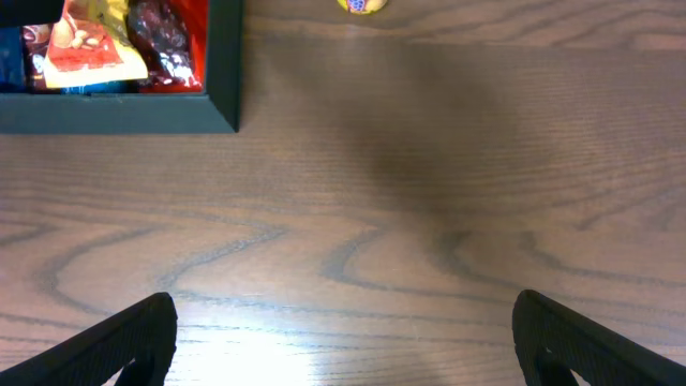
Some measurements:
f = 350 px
| the point at 191,285 depth | 28.7 cm |
| the point at 389,23 depth estimate | 33.5 cm |
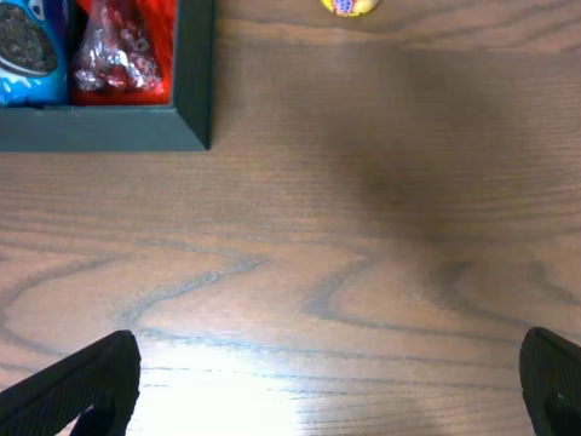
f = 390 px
| the point at 17,158 depth | 32.3 cm |
| the point at 52,334 depth estimate | 29.9 cm |
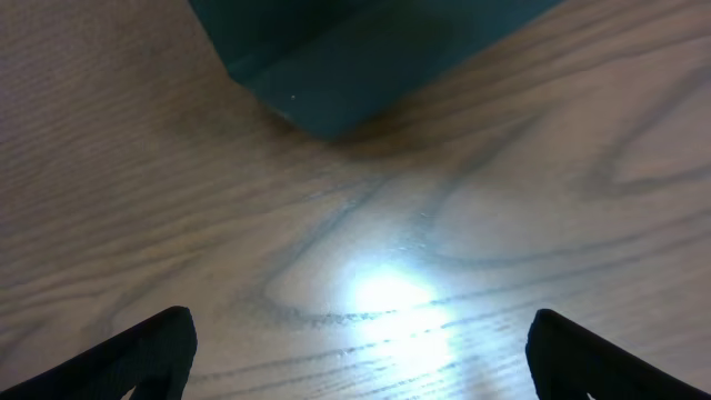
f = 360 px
| the point at 484,363 depth | 20.0 cm |
| the point at 432,271 depth estimate | 19.4 cm |
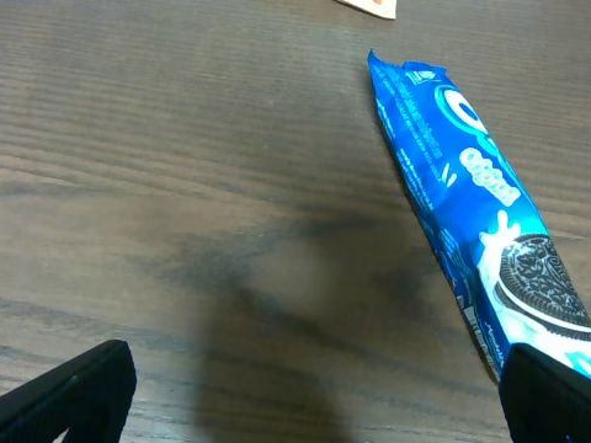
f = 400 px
| the point at 589,313 depth | 18.8 cm |
| the point at 494,54 depth estimate | 24.7 cm |
